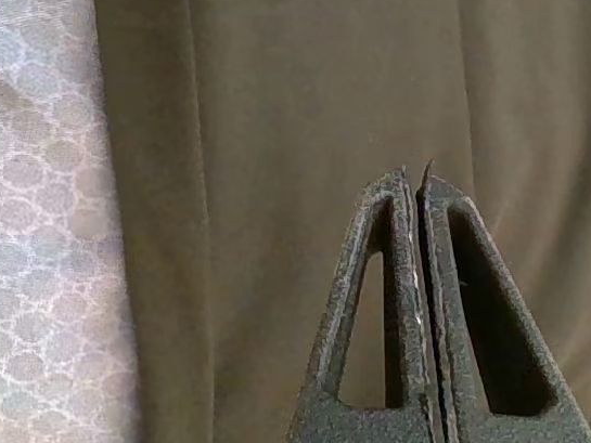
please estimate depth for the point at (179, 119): The photo places the point at (179, 119) at a depth of 152 mm.
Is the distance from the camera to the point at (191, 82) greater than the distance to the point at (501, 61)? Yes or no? No
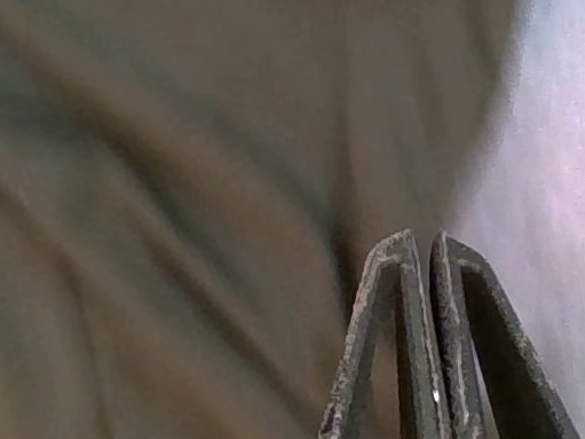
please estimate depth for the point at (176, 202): The photo places the point at (176, 202) at a depth of 172 mm.
